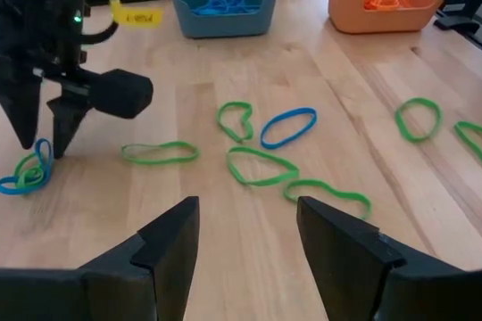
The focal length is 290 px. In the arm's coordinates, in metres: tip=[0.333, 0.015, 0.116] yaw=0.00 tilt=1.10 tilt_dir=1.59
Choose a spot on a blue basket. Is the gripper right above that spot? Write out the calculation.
Blue basket: pixel (238, 25)
Going straight down, the gripper lands at: (248, 311)
Gap right in the picture ≈ 0.007 m (as if seen from straight overhead; perspective puts the point's pixel left of the landing spot)
Gap up in the picture ≈ 0.373 m
Picture right, in the arm's axes = (cos(yaw), sin(yaw)) = (cos(0.00), sin(0.00)) = (1.000, 0.000)
Picture up, in the arm's axes = (-sin(yaw), cos(yaw)) = (0.000, 1.000)
Move = gap right · picture right + gap up · picture up = 0.007 · (1.000, 0.000) + 0.373 · (0.000, 1.000) = (0.007, 0.373) m
New position = tip + move = (0.333, 0.015) + (0.007, 0.373) = (0.340, 0.388) m
Length of the move = √(0.007² + 0.373²) = 0.373 m
Lined up (within 0.02 m)? 0.373 ≥ 0.02, so no
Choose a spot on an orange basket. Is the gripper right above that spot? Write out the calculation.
Orange basket: pixel (369, 16)
Going straight down, the gripper lands at: (248, 311)
Gap right in the picture ≈ 0.192 m
Gap up in the picture ≈ 0.365 m
Picture right, in the arm's axes = (cos(yaw), sin(yaw)) = (cos(0.00), sin(0.00)) = (1.000, 0.000)
Picture up, in the arm's axes = (-sin(yaw), cos(yaw)) = (0.000, 1.000)
Move = gap right · picture right + gap up · picture up = 0.192 · (1.000, 0.000) + 0.365 · (0.000, 1.000) = (0.192, 0.365) m
New position = tip + move = (0.333, 0.015) + (0.192, 0.365) = (0.525, 0.380) m
Length of the move = √(0.192² + 0.365²) = 0.412 m
Lined up (within 0.02 m)? 0.412 ≥ 0.02, so no
